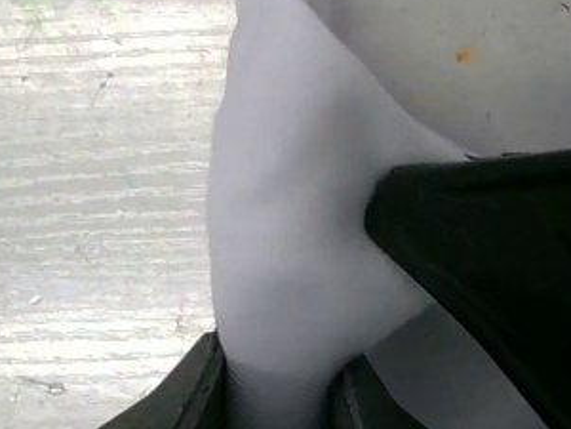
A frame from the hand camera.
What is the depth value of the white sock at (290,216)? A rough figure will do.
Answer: The white sock at (290,216) appears at a camera distance of 13 centimetres.
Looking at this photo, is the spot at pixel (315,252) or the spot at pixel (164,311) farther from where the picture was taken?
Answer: Out of the spot at pixel (315,252) and the spot at pixel (164,311), the one further from the camera is the spot at pixel (164,311).
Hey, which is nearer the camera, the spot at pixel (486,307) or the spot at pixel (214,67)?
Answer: In this photo, of the spot at pixel (486,307) and the spot at pixel (214,67), the one closer to the camera is the spot at pixel (486,307).
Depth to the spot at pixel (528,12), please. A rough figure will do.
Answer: The scene depth at the spot at pixel (528,12) is 15 centimetres.
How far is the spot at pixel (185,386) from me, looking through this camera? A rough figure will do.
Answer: From the viewpoint of this photo, the spot at pixel (185,386) is 12 centimetres away.
